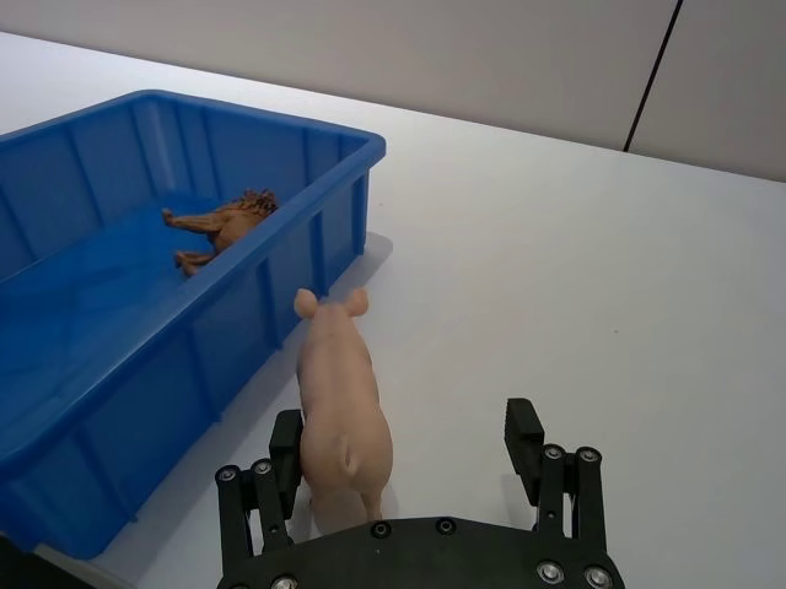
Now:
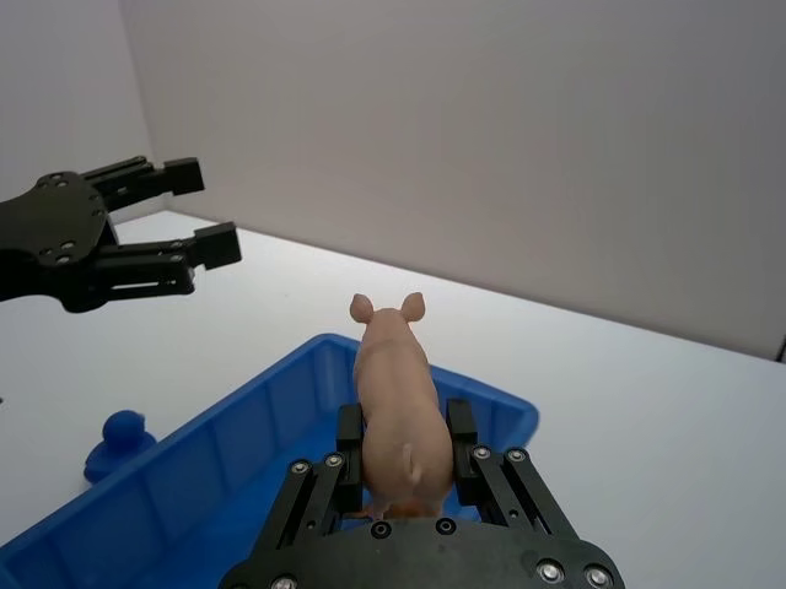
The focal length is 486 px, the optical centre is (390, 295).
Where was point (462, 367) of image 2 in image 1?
hidden
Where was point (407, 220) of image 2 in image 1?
[262, 16]
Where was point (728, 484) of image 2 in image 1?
[568, 231]
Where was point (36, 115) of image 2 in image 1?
out of view
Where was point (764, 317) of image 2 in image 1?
[614, 104]
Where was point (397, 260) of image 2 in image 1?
[255, 70]
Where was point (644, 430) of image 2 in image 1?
[498, 198]
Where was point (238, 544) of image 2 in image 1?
[47, 298]
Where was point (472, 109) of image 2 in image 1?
out of view
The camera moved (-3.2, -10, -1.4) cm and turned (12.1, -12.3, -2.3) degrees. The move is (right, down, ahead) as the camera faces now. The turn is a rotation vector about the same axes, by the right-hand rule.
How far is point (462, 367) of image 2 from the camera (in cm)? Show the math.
Match in image 1: hidden, so can't triangulate
Depth ≈ 46.3 cm
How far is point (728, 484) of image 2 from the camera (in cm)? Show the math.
Match in image 1: (568, 231)
Lens distortion: small
Without the rotation = (568, 231) rotated by (-12.1, 12.3, 2.3) degrees = (698, 343)
Parallax in y = 343 − 484 = -141 px
Pixels from centre = 343 − 295 = 48 px
Depth = (focal length × move down − pixels from centre × move ahead) / parallax = (486 × (-10) − 48 × (-1.4)) / (-141) = (-4860 − (-67.2)) / (-141) = -4792.8 / (-141) = 34.0 cm
